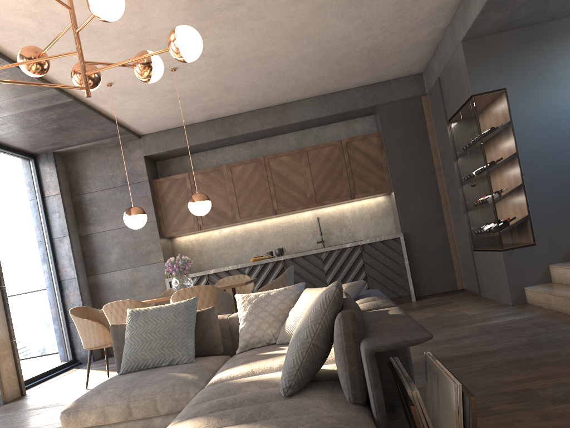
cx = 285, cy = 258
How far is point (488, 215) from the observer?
526cm

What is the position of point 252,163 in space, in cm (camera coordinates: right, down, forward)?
(-47, -139, 712)

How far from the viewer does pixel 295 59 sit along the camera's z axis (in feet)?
17.9

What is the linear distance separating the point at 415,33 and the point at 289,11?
174 centimetres

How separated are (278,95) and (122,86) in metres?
2.09

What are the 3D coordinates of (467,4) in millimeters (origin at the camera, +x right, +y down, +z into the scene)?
(1732, -2407, 4656)

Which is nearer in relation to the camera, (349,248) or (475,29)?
(475,29)

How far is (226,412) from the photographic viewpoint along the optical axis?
1890 millimetres

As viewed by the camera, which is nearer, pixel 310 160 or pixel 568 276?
pixel 568 276

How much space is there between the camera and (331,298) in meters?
1.96

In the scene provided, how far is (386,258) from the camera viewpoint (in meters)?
6.75

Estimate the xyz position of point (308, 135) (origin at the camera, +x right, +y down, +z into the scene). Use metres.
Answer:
(0.35, -1.86, 7.38)

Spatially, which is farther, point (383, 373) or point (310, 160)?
point (310, 160)

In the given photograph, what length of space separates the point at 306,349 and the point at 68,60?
388 centimetres

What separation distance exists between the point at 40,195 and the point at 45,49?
4251mm

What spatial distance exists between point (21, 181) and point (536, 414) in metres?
6.57

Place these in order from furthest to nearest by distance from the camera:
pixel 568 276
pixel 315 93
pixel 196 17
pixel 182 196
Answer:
1. pixel 182 196
2. pixel 315 93
3. pixel 568 276
4. pixel 196 17

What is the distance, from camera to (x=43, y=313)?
254 inches

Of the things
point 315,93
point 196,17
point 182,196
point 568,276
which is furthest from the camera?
point 182,196

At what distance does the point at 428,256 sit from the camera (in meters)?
6.76

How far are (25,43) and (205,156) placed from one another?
3620 millimetres

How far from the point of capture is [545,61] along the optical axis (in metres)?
4.96

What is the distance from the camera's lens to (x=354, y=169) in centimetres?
699
